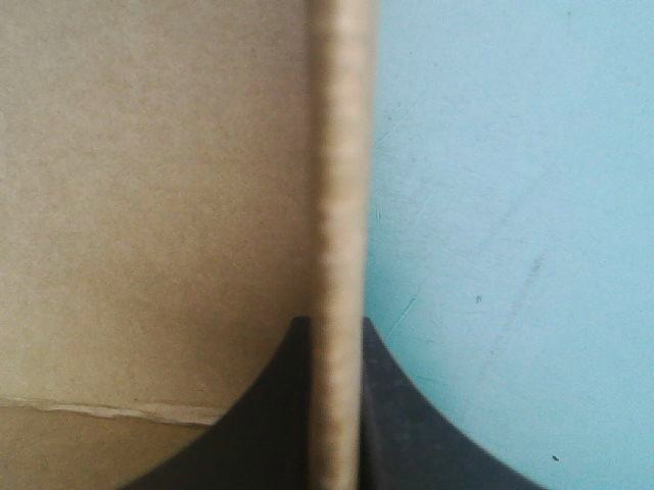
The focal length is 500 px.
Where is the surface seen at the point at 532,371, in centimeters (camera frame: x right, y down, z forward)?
(11.8, 8.5, 28.9)

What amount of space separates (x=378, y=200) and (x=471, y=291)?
0.075 m

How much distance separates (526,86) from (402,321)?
0.154 metres

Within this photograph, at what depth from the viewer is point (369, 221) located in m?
0.299

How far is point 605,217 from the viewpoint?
29.0 centimetres

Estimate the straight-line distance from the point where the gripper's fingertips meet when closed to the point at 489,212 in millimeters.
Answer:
199

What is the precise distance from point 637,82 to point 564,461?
0.720 ft

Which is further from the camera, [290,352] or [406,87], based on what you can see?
[406,87]

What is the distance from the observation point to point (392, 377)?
9.2cm

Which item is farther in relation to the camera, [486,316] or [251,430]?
[486,316]

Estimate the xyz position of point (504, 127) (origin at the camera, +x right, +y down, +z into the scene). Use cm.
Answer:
(10.4, -5.5, 29.5)

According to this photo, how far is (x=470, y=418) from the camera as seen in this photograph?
0.953 feet

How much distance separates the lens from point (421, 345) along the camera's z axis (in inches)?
11.52

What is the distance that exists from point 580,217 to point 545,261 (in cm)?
3.2

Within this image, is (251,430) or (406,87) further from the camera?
(406,87)

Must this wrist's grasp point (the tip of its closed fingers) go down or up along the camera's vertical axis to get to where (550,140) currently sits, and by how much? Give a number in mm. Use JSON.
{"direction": "up", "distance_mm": 79}

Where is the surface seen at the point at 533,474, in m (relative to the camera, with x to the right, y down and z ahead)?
(0.117, 0.143, 0.288)

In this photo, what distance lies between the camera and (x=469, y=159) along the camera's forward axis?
29.6 centimetres

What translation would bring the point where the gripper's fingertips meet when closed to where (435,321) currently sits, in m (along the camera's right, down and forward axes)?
(0.062, 0.026, 0.170)

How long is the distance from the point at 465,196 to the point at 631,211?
9.2cm

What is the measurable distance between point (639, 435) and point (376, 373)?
0.271 m

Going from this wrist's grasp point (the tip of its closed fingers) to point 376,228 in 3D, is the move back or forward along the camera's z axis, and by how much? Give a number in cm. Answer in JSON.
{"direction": "forward", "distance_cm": 17.7}

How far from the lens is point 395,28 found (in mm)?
300

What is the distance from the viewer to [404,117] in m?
0.299

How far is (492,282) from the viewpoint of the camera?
0.958 ft
